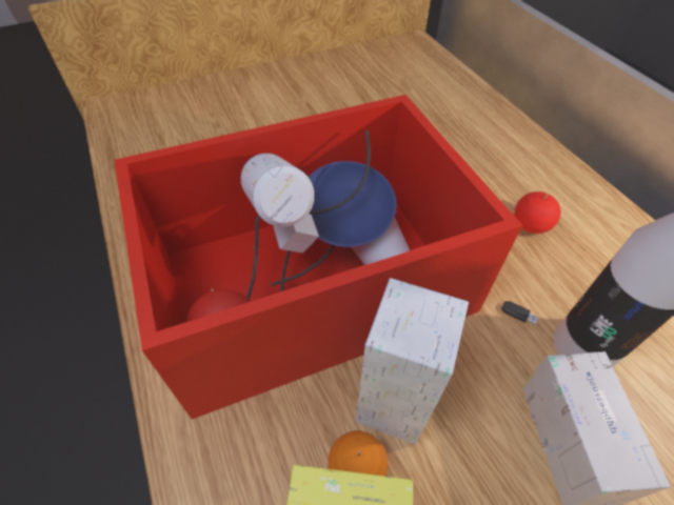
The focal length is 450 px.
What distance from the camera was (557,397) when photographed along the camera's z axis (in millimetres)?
450

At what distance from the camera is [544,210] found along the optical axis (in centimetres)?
63.6

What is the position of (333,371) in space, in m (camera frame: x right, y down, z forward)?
(-0.004, 0.144, 0.537)

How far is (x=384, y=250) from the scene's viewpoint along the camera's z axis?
1.852ft

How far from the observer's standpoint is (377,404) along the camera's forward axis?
0.438 meters

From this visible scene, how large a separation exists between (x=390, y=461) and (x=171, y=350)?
0.849ft

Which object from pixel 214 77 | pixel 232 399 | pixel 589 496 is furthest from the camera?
pixel 214 77

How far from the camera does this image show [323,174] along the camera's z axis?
59.5 cm

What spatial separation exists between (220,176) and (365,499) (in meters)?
0.419

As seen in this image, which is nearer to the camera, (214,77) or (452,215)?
(452,215)

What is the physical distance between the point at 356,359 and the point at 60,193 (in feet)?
5.502

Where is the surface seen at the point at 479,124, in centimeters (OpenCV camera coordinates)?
(27.3, -24.5, 85.4)

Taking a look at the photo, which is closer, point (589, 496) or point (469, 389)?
point (589, 496)

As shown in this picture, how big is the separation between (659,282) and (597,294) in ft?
0.241

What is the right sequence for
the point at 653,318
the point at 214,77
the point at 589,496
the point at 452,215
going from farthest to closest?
the point at 214,77, the point at 452,215, the point at 653,318, the point at 589,496

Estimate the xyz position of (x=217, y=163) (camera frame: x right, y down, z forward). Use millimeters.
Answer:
(-150, -112, 560)

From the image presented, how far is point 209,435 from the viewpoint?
490 mm

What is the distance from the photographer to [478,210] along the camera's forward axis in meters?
0.504

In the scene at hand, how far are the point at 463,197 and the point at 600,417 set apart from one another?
0.264 meters

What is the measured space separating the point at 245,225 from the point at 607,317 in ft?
1.548

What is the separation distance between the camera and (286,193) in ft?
1.500

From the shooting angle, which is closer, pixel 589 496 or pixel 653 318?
pixel 589 496

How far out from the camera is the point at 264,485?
1.506 ft
